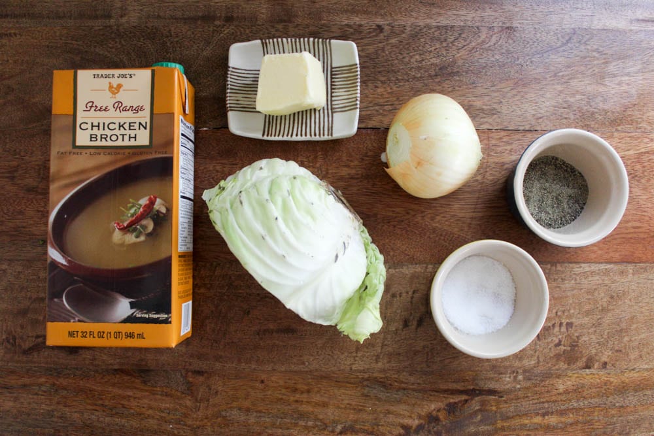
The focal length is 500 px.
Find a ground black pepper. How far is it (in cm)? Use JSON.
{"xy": [554, 191], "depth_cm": 39.1}
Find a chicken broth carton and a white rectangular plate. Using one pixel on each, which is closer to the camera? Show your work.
Chicken broth carton: pixel (121, 208), depth: about 36.4 cm
White rectangular plate: pixel (303, 120), depth: about 40.4 cm
Comparison: 36.4 < 40.4
Answer: chicken broth carton
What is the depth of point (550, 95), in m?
0.416
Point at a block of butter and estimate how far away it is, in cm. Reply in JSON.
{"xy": [290, 83], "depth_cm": 38.4}
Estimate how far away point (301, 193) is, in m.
0.352
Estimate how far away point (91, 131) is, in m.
0.368
